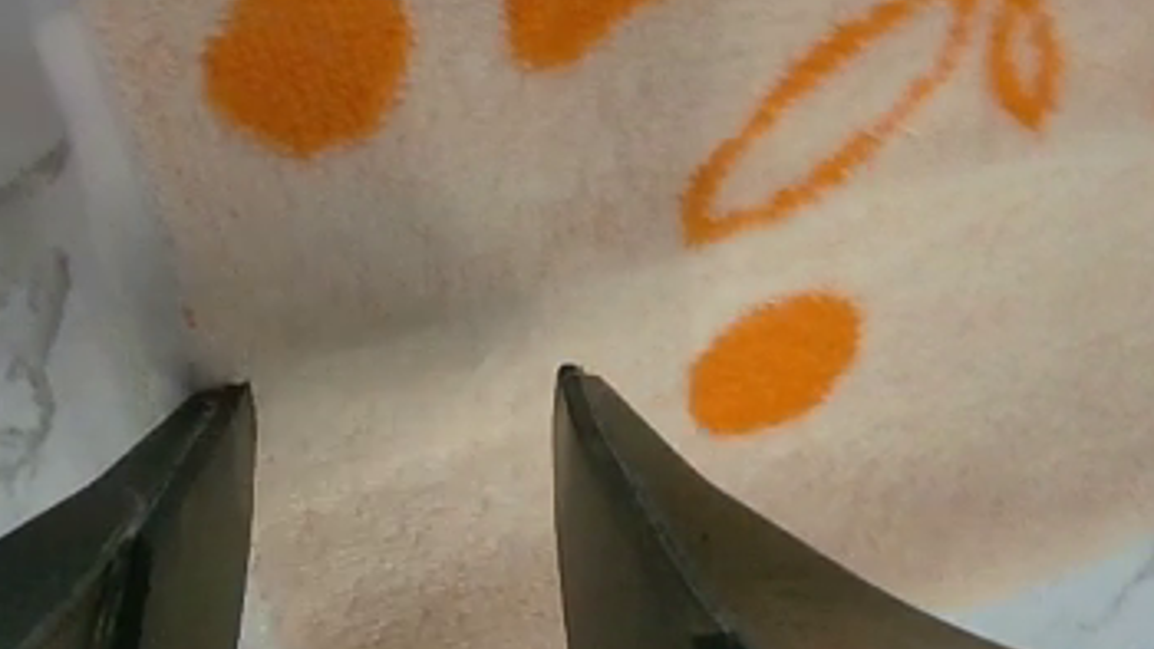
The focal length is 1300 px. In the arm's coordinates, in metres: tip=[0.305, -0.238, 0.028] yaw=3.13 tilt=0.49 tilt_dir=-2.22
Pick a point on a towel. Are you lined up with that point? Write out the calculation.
Towel: at (961, 136)
Going straight down, the gripper lands at: (384, 386)
Gap right in the image ≈ 0.072 m
Gap up in the image ≈ 0.025 m
Image right, in the arm's axes = (cos(yaw), sin(yaw)) = (cos(3.13), sin(3.13)) = (-1.000, 0.012)
Image up, in the arm's axes = (-sin(yaw), cos(yaw)) = (-0.012, -1.000)
Move = gap right × image right + gap up × image up = 0.072 × (-1.000, 0.012) + 0.025 × (-0.012, -1.000) = (-0.072, -0.024) m
Target = tip + move = (0.305, -0.238) + (-0.072, -0.024) = (0.233, -0.262) m
Distance to move = √((-0.072)² + (-0.024)²) = 0.076 m
Lined up (within 0.02 m)? 0.076 ≥ 0.02, so no
